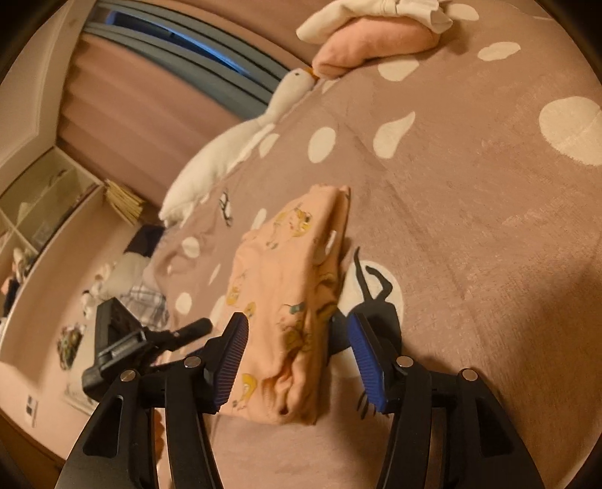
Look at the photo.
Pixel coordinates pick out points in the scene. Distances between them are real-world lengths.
Input: Between point (213, 106) and point (164, 159), how far is it?
Output: ~53.4 centimetres
Input: Give me the depth of point (415, 317).
Output: I'd estimate 10.7 centimetres.
Input: Measure point (455, 337) to point (198, 166), straight line.
Output: Estimated: 82.4 centimetres.
Input: Straight-line distance, point (415, 317) to point (125, 182)?
Output: Straight line: 205.1 centimetres.
Input: How far is point (164, 159) from where the picture was taken?
Output: 130.0 centimetres from the camera.
Input: Point (198, 166) — depth?
Output: Its depth is about 69.9 centimetres.
Input: Which one is more distant from the lens: point (455, 337) or point (213, 106)?
Output: Point (213, 106) lies farther out.
Input: Which object has the greater depth, point (125, 182) or point (358, 359)?
Output: Point (125, 182), by depth.
